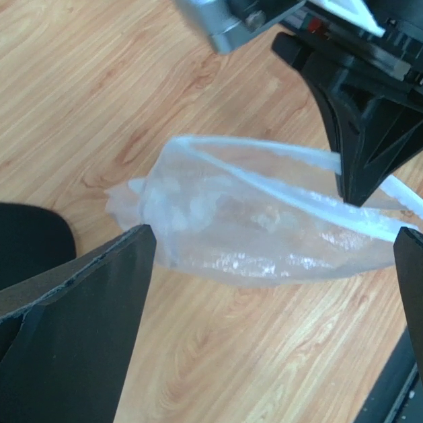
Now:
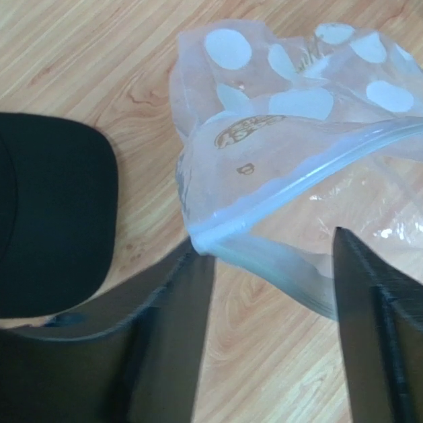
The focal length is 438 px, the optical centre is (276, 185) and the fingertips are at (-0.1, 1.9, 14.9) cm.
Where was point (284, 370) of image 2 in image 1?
[230, 412]
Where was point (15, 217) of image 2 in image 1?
out of view
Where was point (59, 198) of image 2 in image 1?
[21, 273]
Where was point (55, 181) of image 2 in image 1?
[18, 258]
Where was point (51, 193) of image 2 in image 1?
[14, 269]
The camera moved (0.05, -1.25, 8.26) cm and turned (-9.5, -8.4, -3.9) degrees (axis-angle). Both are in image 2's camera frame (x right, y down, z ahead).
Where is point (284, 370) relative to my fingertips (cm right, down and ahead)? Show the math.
Match in image 1: (230, 412)
Lens distortion: small
Without the rotation = (230, 412) rotated by (9.5, 8.4, 3.9) degrees = (284, 324)
Shift in y = 324 - 370 = -46 px
Pixels from centre = 324 - 185 = 139 px
Depth = (focal length * move down - pixels from centre * move ahead) / shift = (438 * (-1.25) - 139 * 8.26) / (-46) = (-547.5 - 1148.14) / (-46) = -1695.64 / (-46) = 36.9 cm
Right of the camera = (x - centre x) * depth / focal length = (284 - 276) * 36.9 / 438 = 0.7 cm
Down from the camera = (y - centre y) * depth / focal length = (370 - 185) * 36.9 / 438 = 15.6 cm
Offset = (right, down, depth) - fingertips = (0.7, 15.6, 36.9) - (-0.1, 1.9, 14.9) = (0.8, 13.7, 22.0) cm
Between the fingers? no
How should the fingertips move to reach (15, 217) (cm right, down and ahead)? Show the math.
Match in image 1: out of view, so can't triangulate
Estimated depth ≈ 33.0 cm
Right of the camera ≈ -19.9 cm
Down from the camera ≈ 2.4 cm
Offset = (right, down, depth) - fingertips = (-19.9, 2.4, 33.0) - (-0.1, 1.9, 14.9) = (-19.8, 0.5, 18.1) cm
Between the fingers? no
